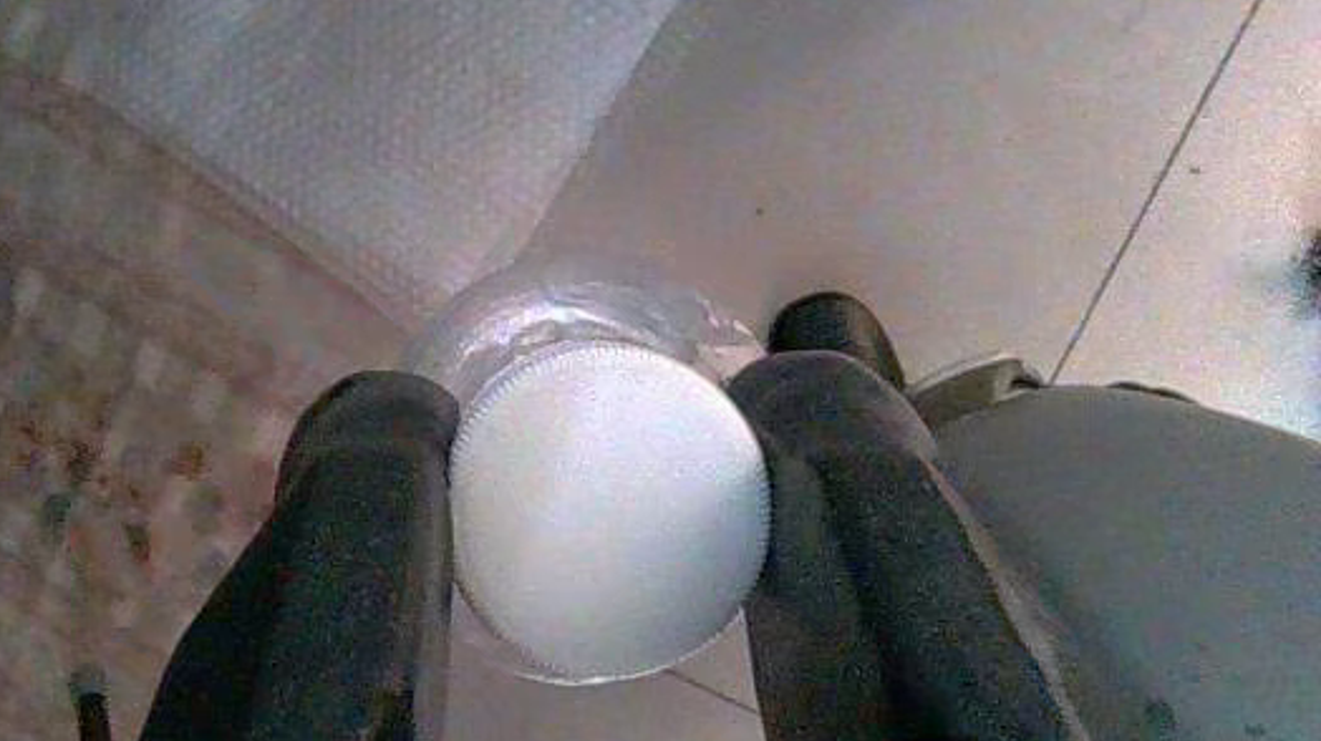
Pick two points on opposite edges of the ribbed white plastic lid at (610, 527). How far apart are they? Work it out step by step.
Actual size ≈ 3.0 cm
Opposite edges: (610, 344), (610, 676)
Apparent size = 676 − 344 = 332 px
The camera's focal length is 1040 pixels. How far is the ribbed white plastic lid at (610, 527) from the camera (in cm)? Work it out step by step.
Distance = focal length × actual size / apparent size = 1040 × 3.0 / 332 = 9.4 cm
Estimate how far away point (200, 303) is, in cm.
70.4
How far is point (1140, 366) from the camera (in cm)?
56.8
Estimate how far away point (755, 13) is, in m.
0.582
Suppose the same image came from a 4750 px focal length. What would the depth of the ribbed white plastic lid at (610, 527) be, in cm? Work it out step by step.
Distance = focal length × actual size / apparent size = 4750 × 3.0 / 332 = 42.9 cm
